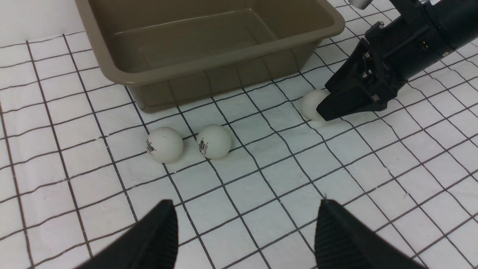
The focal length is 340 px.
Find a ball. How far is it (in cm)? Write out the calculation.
Location: (165, 144)
Edge pixels: (146, 145), (183, 145)
Apparent size = 183 - 146 = 37 px
Physical size: about 3.9 cm
Depth = focal length * physical size / apparent size = 340 * 3.9 / 37 = 35.8 cm
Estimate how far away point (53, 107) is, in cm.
41.8
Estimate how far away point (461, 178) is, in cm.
42.5
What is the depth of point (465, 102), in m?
0.512
